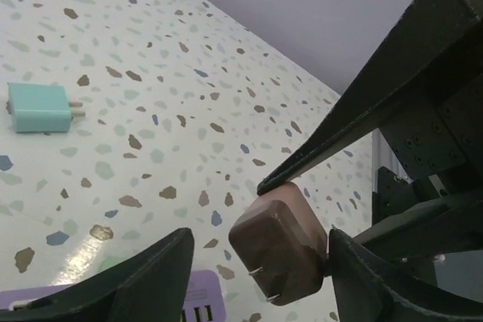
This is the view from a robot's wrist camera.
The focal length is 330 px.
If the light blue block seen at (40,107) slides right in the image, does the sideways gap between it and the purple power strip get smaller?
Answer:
yes
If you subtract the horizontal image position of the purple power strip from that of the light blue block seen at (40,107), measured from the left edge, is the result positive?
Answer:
no
